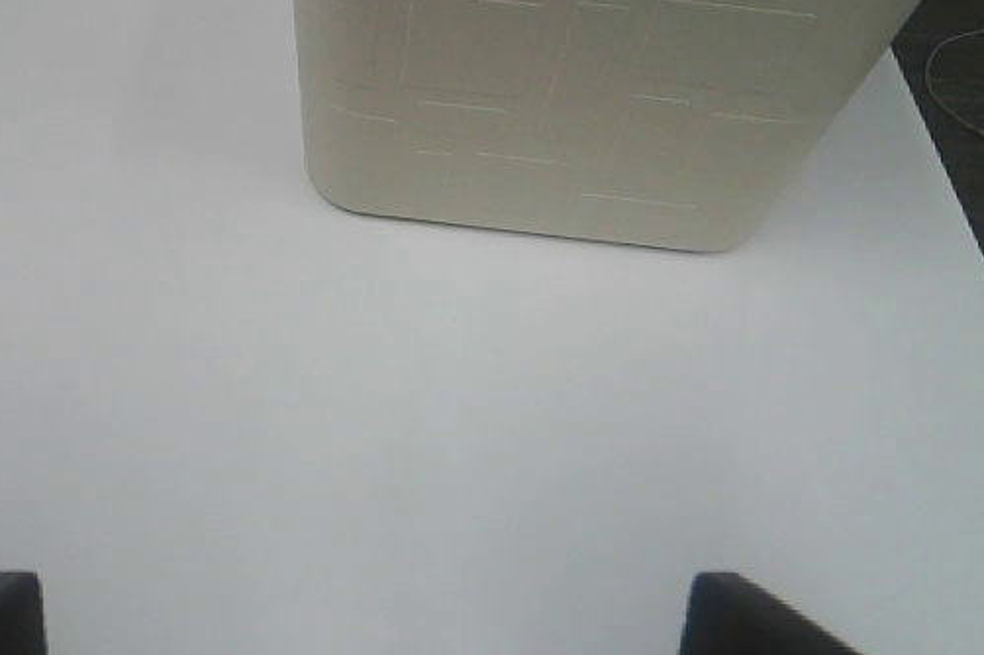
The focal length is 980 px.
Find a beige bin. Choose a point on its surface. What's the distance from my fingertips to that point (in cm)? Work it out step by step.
Where the fingertips would meet: pixel (364, 642), depth ~ 12.0 cm
Beige bin: pixel (598, 87), depth ~ 38.1 cm
Ahead = object depth - fingertip depth = 38.1 - 12.0 = 26.1 cm
Right of the fingertips ~ 9.1 cm
Down from the fingertips ~ -14.8 cm
Distance = sqrt(ahead**2 + right**2 + down**2) = sqrt(26.1**2 + 9.1**2 + (-14.8)**2) = 31.4 cm
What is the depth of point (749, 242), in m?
0.473
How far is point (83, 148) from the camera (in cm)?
49.8
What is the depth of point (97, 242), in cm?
46.1
